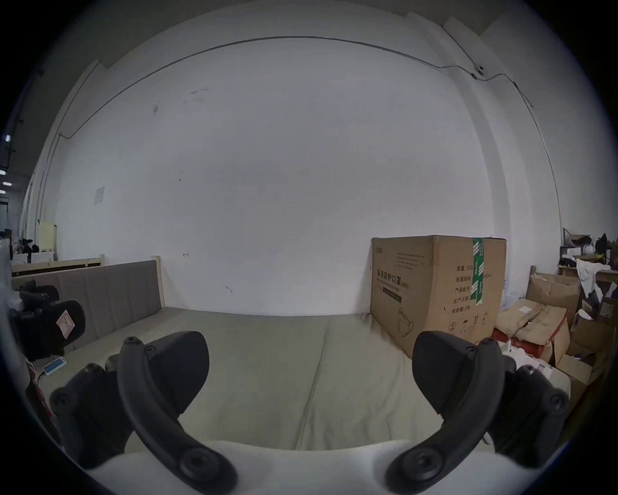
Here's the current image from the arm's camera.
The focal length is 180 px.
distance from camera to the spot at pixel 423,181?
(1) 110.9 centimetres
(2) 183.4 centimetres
(1)

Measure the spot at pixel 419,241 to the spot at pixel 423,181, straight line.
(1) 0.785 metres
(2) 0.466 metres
(1)

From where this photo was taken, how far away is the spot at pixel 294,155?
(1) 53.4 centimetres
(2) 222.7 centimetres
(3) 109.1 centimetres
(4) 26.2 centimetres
(3)

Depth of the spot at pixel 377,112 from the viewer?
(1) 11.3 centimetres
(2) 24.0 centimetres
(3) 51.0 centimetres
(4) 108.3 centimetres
(4)

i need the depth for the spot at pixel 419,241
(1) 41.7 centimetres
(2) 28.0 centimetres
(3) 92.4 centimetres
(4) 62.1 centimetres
(4)

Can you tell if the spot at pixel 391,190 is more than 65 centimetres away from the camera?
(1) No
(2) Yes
(2)

